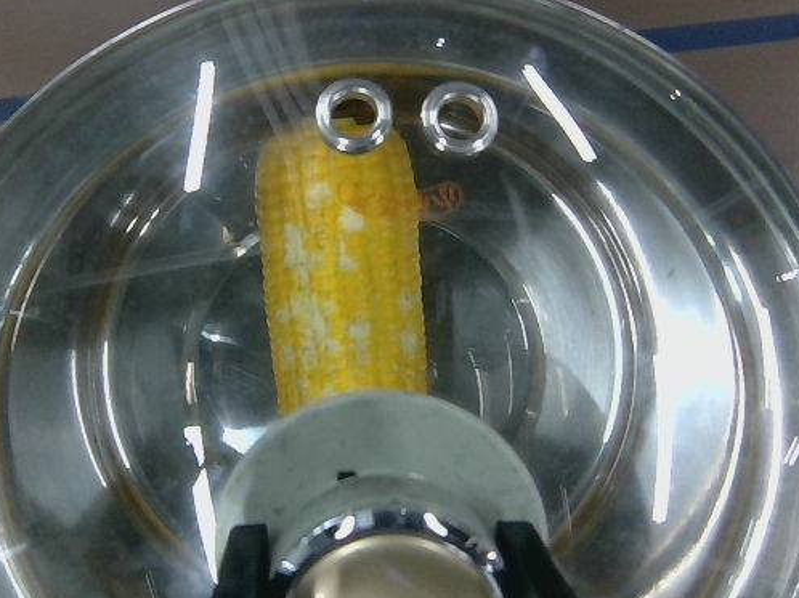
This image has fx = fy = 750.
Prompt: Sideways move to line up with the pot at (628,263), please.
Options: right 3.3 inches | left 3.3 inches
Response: right 3.3 inches

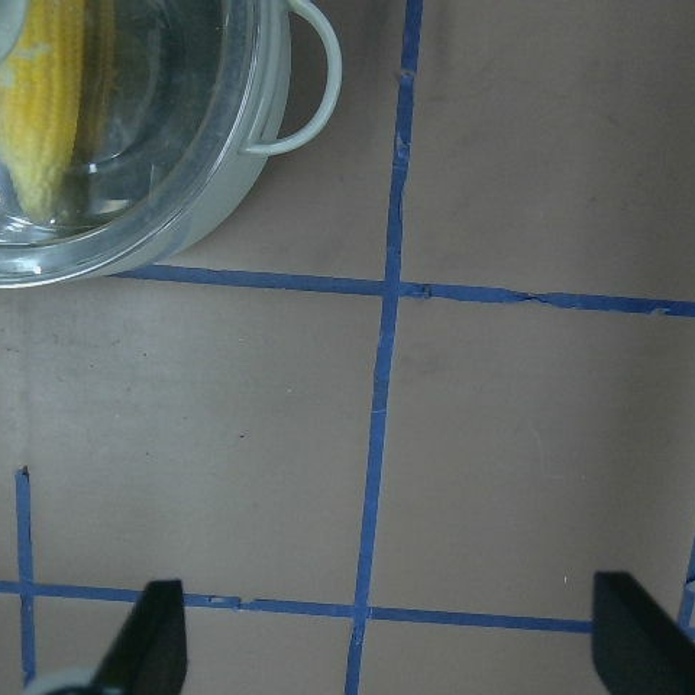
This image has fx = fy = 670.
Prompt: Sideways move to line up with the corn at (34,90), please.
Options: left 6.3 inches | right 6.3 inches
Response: left 6.3 inches

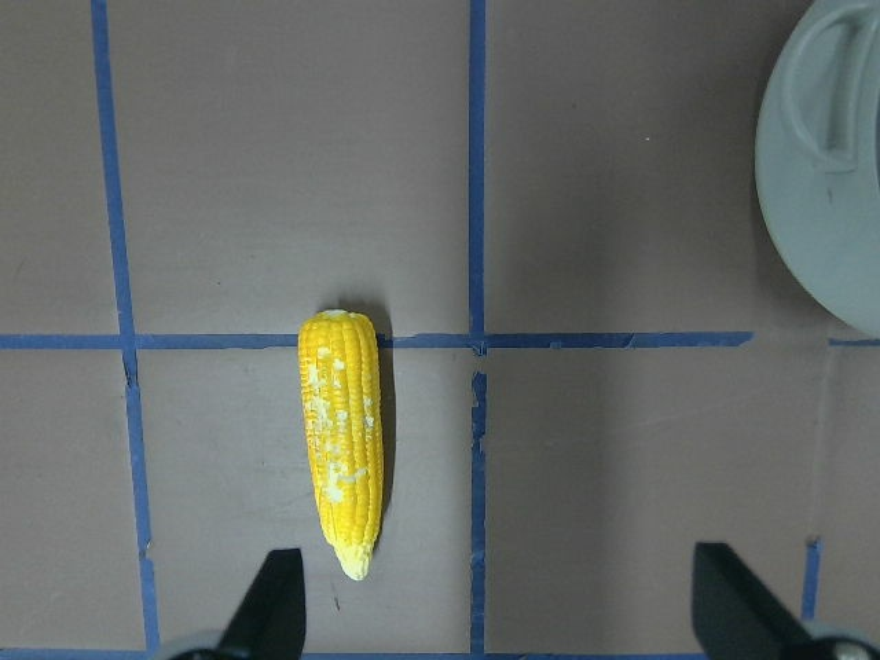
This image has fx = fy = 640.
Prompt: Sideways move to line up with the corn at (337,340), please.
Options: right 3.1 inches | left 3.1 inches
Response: left 3.1 inches

